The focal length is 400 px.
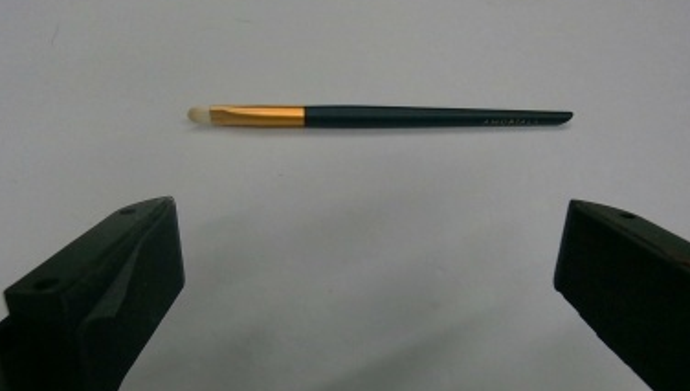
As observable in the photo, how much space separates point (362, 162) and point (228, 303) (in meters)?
0.07

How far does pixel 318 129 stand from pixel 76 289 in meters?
0.11

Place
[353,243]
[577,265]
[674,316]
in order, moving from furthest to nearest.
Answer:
[353,243] → [577,265] → [674,316]

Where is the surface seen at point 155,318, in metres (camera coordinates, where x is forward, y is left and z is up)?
(0.078, 0.038, -0.025)

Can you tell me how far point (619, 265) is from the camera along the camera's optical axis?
0.256 feet

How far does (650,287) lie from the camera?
0.07m

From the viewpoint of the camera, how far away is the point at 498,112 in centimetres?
16.3

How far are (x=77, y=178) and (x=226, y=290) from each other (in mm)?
68

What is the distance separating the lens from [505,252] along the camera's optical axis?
0.441ft

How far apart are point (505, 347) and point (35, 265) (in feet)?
0.47

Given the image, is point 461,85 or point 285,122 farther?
point 461,85

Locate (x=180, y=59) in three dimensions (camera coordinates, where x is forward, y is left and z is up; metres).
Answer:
(0.168, 0.071, 0.059)

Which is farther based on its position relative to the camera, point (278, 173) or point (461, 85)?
point (461, 85)

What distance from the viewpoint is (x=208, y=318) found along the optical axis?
0.12 meters

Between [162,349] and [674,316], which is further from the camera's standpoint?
[162,349]

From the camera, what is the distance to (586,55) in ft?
0.63

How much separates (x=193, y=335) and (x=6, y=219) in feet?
0.25

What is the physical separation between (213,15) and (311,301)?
5.66 inches

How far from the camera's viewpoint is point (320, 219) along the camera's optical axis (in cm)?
13.5

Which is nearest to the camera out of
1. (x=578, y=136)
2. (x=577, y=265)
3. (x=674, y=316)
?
(x=674, y=316)

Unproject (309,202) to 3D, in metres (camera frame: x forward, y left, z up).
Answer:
(0.138, 0.013, -0.003)

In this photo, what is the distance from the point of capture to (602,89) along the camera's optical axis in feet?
0.59

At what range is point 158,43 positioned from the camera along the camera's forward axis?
17.2cm
